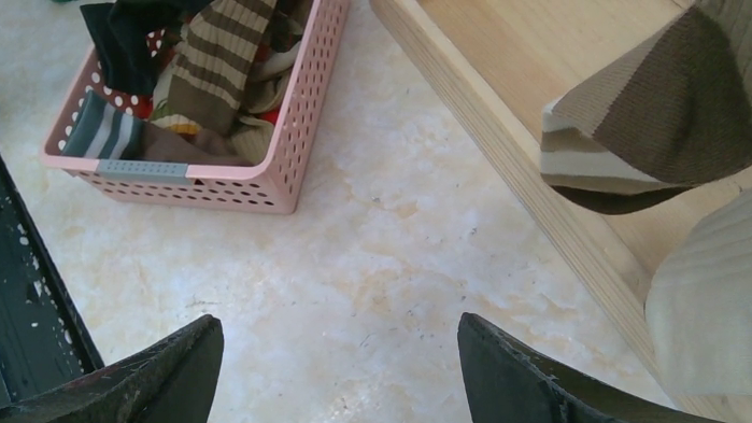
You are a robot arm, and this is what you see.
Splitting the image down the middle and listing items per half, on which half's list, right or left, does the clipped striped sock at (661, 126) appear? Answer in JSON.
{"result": "right"}
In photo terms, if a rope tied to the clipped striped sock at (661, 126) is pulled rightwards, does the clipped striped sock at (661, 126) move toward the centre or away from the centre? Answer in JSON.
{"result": "away from the centre"}
